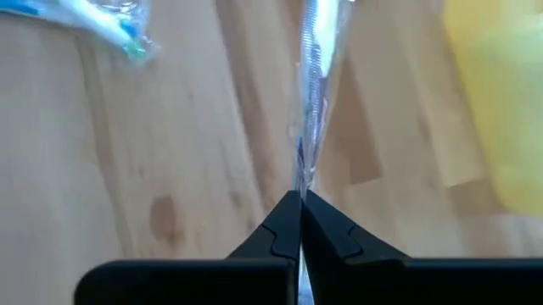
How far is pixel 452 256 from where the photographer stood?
0.629 feet

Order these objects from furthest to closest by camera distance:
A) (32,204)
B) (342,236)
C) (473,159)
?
(473,159), (32,204), (342,236)

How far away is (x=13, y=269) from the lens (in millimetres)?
172

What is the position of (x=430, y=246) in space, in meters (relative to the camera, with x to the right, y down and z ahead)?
(0.108, 0.067, 0.191)

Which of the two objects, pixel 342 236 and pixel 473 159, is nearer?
pixel 342 236

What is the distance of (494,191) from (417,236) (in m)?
0.067

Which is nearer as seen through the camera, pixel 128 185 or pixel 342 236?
pixel 342 236

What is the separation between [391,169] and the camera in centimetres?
19.5

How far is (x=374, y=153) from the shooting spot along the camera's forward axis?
195mm

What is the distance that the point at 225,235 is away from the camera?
0.183 metres

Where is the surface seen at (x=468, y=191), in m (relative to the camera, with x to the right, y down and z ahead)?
(0.139, 0.029, 0.197)

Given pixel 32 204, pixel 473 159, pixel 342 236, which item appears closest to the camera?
pixel 342 236

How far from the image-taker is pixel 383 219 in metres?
0.191

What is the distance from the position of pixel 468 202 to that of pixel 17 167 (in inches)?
12.22

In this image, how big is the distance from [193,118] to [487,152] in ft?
0.689

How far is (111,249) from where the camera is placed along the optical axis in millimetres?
177

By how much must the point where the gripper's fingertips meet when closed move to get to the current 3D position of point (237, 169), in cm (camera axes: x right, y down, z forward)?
(-3.8, -0.6, 7.8)

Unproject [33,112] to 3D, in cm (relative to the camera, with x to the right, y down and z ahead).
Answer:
(-16.3, -2.6, 18.2)

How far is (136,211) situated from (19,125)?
3.79 inches

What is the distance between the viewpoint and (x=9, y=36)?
0.606 feet

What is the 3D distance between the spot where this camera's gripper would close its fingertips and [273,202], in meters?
0.080

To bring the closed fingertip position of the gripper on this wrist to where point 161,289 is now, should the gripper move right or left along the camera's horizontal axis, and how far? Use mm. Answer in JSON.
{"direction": "left", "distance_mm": 25}

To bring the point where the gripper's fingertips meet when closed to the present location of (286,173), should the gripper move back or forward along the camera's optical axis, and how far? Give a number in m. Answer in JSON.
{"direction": "forward", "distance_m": 0.080}

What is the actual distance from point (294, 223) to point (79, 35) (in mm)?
208

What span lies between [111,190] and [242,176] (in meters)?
0.087

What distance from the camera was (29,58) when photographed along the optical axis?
0.605 feet
